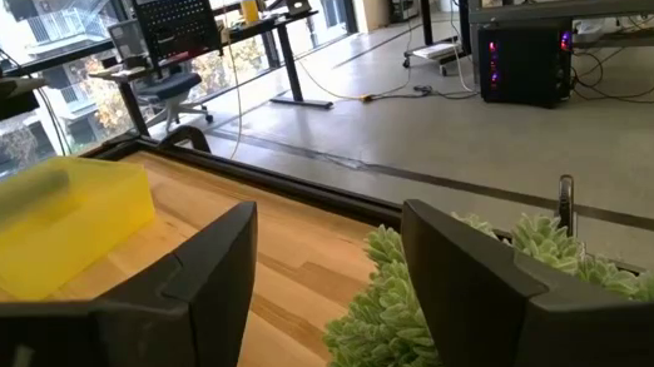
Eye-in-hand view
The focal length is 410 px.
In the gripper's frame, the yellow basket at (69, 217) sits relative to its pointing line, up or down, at 17.2 cm down.
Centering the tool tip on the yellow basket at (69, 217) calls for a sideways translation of 25.3 cm to the left.
